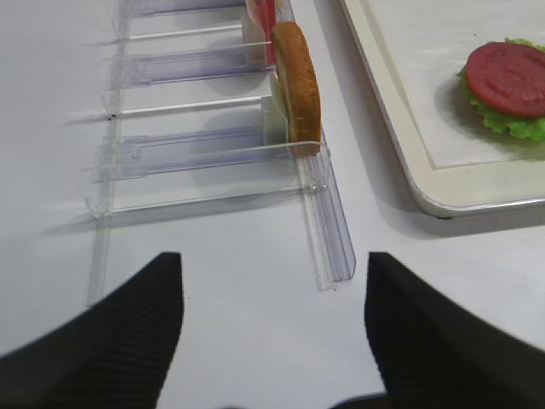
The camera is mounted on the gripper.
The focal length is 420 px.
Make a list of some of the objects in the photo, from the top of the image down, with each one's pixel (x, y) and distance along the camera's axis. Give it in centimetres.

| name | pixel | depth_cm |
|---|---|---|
| brown bread slice | [296, 75] | 27.2 |
| red tomato slice | [508, 77] | 35.1 |
| green lettuce leaf | [501, 123] | 34.0 |
| white tray | [452, 192] | 32.5 |

